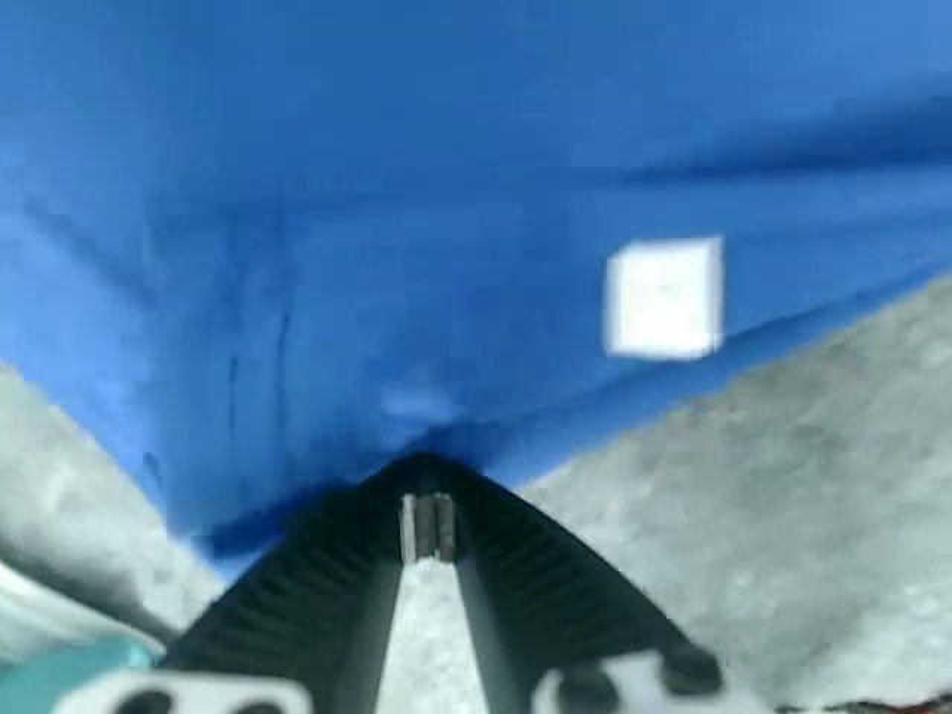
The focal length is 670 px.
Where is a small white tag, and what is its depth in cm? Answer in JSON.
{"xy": [667, 298], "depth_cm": 12.0}
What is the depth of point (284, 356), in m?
0.119
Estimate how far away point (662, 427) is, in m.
0.144
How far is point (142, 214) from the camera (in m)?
0.101
